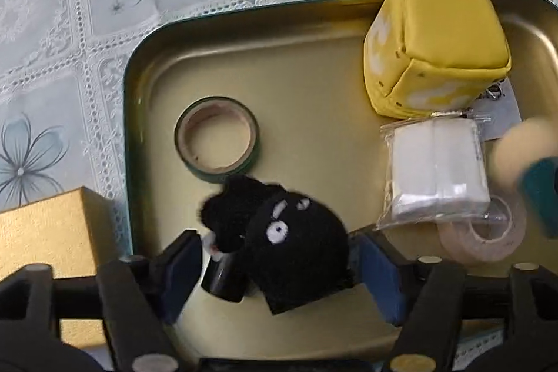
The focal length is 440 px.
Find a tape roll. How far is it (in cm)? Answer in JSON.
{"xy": [205, 109], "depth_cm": 25.3}
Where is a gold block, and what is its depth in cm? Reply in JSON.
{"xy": [64, 231], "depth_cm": 21.0}
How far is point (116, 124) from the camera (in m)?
0.27
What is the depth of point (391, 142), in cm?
24.8
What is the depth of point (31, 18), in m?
0.30
